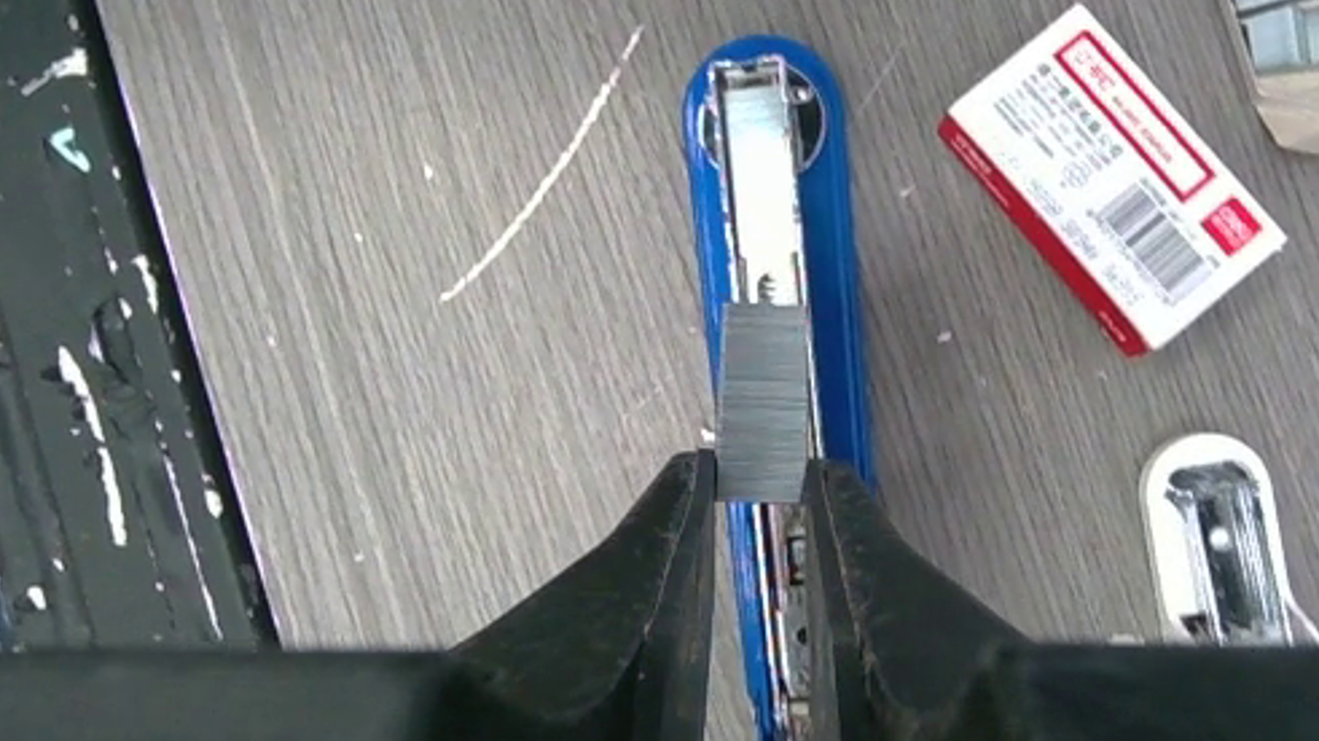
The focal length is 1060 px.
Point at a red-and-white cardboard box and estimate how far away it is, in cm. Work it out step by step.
Pixel: (1097, 167)
Edges: (1007, 62), (1213, 303)
Span in pixels = sqrt((1213 - 1007)^2 + (303 - 62)^2) = 317 px
Physical span: about 6.7 cm
Distance from the camera = focal length * physical span / span in pixels = 1060 * 6.7 / 317 = 22.4 cm
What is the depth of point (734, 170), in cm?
21.6
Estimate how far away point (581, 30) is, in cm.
25.0
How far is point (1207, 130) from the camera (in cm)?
24.0
